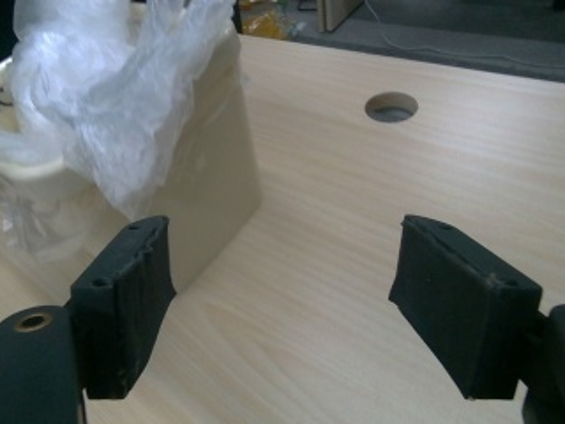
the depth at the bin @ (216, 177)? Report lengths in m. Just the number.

0.263

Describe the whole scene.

Two dark gripper jaws reach in from the lower left and lower right over a light wood-grain surface. On the left stands a cream-coloured container with crumpled clear plastic draped over its rim. Beyond the far edge of the surface, a grey floor with a thin cable is visible.

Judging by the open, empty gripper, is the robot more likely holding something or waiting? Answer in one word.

Waiting

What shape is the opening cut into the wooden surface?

The opening is round.

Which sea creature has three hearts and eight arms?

An octopus

